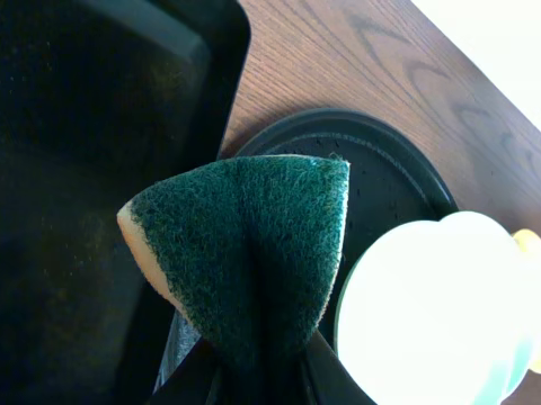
Question: Depth reading at the spot at [95, 228] in cm? Spell it out.
Answer: twenty centimetres

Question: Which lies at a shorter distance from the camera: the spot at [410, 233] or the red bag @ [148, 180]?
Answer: not visible

Question: Give the pixel coordinates of a sponge.
Answer: [247, 248]

Question: Give the depth of the spot at [315, 243] relative to the camera. Report lengths in cm. Spell it out.
Answer: eight centimetres

